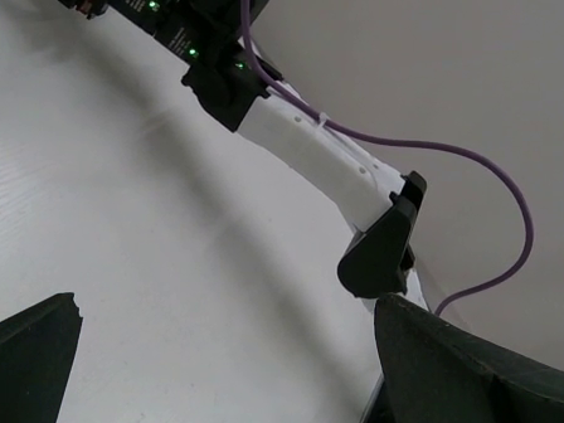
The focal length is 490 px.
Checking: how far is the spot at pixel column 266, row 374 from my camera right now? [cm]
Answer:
approx. 58 centimeters
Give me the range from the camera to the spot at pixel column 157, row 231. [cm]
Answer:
approx. 53 centimeters
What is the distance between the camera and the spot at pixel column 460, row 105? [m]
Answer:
approx. 0.79 meters
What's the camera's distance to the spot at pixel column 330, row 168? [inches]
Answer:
approx. 20 inches
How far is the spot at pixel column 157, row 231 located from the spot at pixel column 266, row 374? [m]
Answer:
approx. 0.22 meters
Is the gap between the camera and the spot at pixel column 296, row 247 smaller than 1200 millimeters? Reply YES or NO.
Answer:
YES
